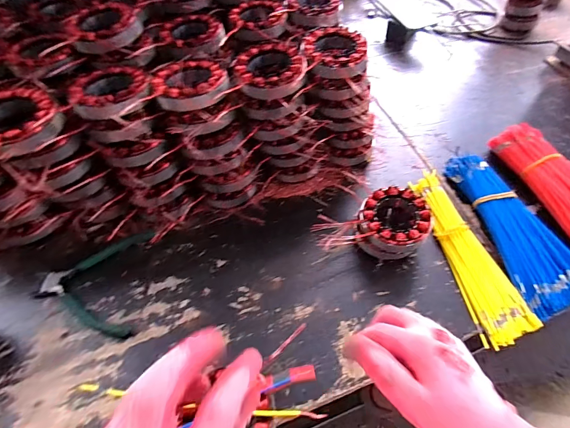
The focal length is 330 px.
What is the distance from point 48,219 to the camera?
49.9 centimetres

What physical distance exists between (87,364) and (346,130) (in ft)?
1.398

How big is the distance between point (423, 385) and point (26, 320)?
1.485ft

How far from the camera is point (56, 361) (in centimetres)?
40.9

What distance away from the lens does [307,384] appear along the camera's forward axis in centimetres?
36.2

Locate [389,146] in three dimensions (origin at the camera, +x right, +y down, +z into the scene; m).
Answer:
(0.184, -0.119, 0.552)

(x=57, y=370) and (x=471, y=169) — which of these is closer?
(x=57, y=370)

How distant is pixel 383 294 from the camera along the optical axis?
410 mm

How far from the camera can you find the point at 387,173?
0.520 meters

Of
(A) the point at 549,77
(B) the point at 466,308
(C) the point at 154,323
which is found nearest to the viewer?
(B) the point at 466,308

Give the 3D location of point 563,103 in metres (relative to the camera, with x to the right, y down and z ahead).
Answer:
(0.560, -0.220, 0.587)

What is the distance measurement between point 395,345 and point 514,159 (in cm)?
38.7

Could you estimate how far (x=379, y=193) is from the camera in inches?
16.75

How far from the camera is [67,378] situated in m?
0.397

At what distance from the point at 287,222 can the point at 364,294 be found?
0.148 meters

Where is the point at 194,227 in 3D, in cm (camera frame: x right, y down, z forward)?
(-12.9, 1.7, 50.6)

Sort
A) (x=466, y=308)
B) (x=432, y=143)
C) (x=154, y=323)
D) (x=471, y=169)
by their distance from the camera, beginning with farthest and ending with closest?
(x=432, y=143) → (x=471, y=169) → (x=154, y=323) → (x=466, y=308)

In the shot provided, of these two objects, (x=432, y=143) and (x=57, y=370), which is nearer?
(x=57, y=370)

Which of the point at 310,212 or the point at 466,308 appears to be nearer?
the point at 466,308

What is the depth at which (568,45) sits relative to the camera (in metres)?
0.609

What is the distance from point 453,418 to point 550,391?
1.108 ft

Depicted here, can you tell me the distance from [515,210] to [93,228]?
593 mm

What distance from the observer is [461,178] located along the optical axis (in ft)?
1.570
